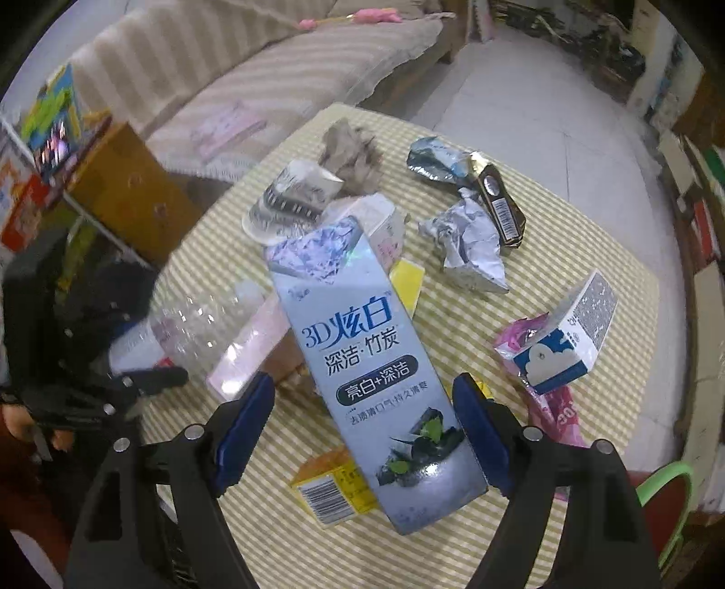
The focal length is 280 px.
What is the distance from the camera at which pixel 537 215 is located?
23.7 centimetres

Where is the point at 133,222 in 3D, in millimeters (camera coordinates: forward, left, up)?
(276, 317, 115)

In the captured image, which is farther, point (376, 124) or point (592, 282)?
point (376, 124)

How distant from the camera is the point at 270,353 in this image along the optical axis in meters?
0.14

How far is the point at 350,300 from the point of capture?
0.339 ft

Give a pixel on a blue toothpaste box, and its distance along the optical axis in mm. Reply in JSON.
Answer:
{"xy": [372, 363], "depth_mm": 99}

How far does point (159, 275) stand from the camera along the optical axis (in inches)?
9.88

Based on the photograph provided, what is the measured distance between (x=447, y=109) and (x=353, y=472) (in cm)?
134.7

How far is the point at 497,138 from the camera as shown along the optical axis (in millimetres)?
896

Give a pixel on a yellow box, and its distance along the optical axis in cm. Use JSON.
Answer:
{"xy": [335, 490], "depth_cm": 12.2}

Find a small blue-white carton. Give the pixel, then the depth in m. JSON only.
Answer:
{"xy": [562, 340], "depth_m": 0.127}

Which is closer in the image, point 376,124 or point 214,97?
point 376,124

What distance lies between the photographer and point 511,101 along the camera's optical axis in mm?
1014

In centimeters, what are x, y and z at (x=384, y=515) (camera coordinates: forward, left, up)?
(16.3, -1.6, -15.5)

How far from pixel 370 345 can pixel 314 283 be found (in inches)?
1.22

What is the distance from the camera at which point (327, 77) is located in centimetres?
48.3

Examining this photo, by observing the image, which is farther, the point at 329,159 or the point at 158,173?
the point at 158,173

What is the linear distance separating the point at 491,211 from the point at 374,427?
0.580 ft

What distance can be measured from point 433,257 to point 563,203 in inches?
7.21

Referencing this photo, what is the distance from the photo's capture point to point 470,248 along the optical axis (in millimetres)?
180

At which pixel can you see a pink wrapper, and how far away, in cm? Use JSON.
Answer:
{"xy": [553, 408], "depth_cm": 14.7}
